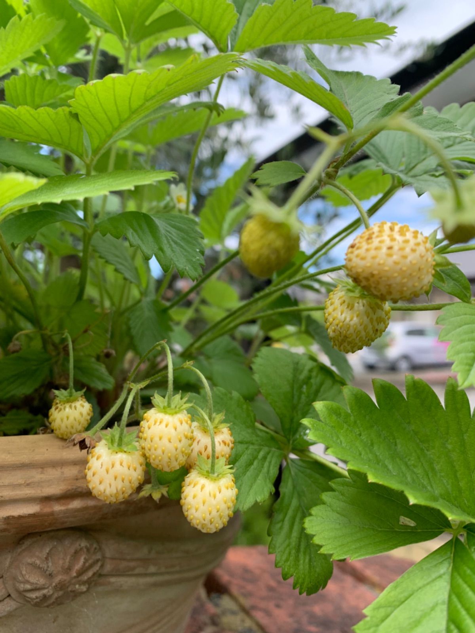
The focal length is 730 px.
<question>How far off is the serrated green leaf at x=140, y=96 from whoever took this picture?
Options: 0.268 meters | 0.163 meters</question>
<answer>0.163 meters</answer>
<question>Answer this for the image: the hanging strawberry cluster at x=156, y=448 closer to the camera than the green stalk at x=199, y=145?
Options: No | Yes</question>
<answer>Yes</answer>
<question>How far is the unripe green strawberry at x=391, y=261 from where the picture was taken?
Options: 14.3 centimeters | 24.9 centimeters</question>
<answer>14.3 centimeters</answer>
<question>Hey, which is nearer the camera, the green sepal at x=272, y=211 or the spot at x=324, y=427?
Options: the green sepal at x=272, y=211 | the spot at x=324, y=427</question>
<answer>the green sepal at x=272, y=211</answer>
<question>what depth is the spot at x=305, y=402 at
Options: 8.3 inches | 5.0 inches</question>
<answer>8.3 inches</answer>
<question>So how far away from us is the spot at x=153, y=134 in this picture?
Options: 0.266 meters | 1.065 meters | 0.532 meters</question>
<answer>0.266 meters</answer>
